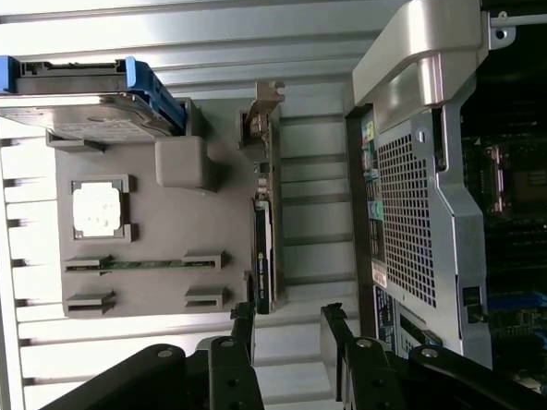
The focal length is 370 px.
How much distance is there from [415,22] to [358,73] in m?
0.094

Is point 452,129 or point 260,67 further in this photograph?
point 260,67

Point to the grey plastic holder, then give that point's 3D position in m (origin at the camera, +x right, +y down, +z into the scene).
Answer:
(162, 258), at (-0.109, 0.052, 0.353)

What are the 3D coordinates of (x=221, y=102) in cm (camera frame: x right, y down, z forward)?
(-5.1, -10.0, 35.4)

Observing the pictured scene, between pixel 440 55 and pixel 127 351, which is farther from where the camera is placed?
pixel 127 351

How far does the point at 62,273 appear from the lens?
32.4 centimetres

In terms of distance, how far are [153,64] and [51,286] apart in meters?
0.245

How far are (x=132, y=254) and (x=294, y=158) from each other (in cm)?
18.4

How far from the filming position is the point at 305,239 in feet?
1.188

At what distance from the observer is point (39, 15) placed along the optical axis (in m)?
0.355

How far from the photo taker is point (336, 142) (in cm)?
36.1

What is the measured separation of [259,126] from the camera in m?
0.283

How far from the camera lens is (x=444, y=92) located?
0.650 feet

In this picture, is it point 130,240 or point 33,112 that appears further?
point 130,240

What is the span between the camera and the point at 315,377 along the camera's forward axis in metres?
0.364

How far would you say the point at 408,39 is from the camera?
0.201m

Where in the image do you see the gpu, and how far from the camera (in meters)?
(261, 231), 0.279 meters

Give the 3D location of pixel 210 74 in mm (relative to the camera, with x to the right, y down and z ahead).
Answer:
(-62, -129, 358)

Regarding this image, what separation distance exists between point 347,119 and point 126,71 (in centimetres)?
20.8
